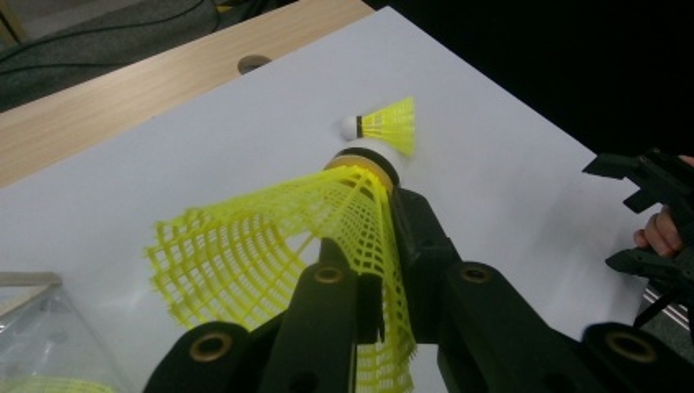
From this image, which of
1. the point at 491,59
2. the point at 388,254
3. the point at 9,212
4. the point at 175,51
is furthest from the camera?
the point at 491,59

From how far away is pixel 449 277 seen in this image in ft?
0.23

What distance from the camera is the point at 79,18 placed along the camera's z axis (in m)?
1.32

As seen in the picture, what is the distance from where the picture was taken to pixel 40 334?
252 mm

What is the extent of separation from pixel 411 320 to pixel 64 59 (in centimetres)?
159.5

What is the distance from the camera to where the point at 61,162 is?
1.051 feet

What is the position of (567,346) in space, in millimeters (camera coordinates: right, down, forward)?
(32, 22, 51)

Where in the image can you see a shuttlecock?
(279,246)

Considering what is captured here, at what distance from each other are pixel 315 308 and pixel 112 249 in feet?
0.99

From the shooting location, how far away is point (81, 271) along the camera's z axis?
0.28 m

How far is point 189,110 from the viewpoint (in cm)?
38.0

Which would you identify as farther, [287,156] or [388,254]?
[287,156]

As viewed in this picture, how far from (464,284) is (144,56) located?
5.129 feet

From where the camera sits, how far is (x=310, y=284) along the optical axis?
0.07 m

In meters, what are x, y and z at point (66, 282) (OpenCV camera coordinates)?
(-0.220, 0.067, 0.275)

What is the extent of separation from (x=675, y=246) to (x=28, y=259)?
540mm

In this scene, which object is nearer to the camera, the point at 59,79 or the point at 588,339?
the point at 588,339

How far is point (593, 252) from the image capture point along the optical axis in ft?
1.31
